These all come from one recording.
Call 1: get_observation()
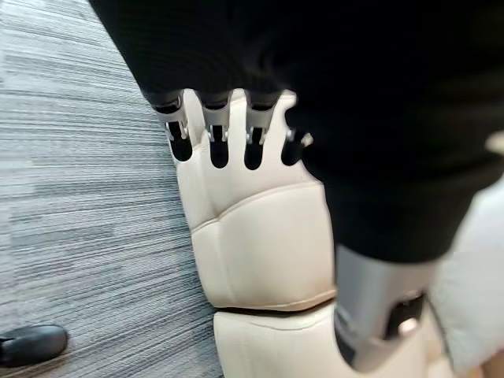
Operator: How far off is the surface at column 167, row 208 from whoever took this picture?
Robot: 686 millimetres
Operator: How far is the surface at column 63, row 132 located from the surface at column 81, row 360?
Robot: 520 millimetres
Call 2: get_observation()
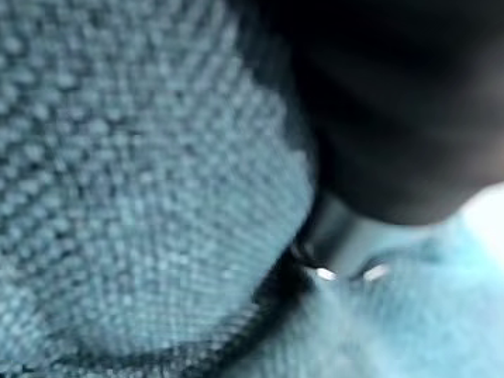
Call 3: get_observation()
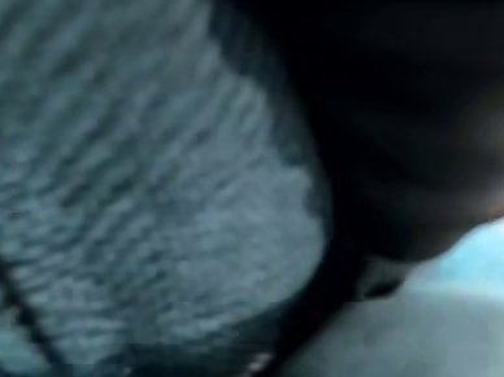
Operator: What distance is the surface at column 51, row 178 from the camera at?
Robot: 62 millimetres
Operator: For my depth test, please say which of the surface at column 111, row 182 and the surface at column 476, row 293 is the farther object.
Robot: The surface at column 476, row 293
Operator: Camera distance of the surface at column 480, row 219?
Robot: 69 millimetres
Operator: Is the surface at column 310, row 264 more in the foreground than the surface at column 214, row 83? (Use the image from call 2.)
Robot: No
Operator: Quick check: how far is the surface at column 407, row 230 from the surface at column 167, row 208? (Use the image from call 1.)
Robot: 687 millimetres
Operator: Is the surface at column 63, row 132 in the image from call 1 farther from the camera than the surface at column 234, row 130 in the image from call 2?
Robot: Yes
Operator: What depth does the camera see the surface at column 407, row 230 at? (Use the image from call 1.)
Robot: 62 millimetres
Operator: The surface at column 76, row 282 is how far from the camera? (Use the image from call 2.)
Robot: 66 millimetres
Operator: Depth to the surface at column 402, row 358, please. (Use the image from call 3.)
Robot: 80 millimetres
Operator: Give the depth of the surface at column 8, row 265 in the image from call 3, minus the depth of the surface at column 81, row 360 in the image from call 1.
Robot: -431 millimetres
